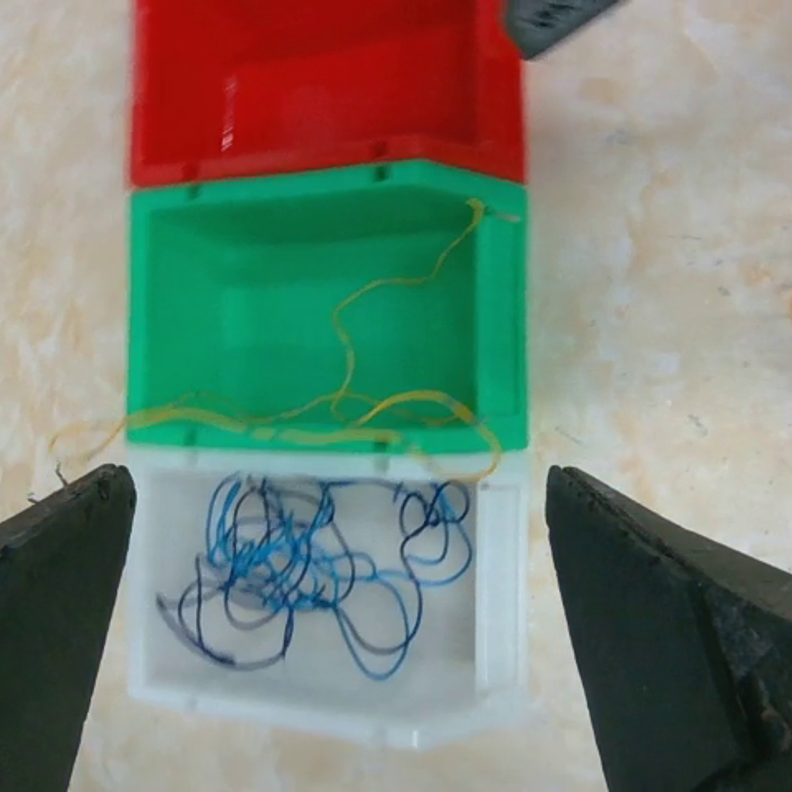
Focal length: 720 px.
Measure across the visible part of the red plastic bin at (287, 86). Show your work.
Physical size: about 17.9 cm
Edge pixels: (134, 93), (520, 93)
Size in the image = 520 - 134 = 386 px
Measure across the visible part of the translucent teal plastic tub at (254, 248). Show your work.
Physical size: about 18.1 cm
Edge pixels: (131, 298), (523, 306)
Size in the image = sqrt((523 - 131)^2 + (306 - 298)^2) = 392 px
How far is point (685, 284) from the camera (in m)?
0.33
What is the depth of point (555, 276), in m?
0.35
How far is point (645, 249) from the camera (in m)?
0.34
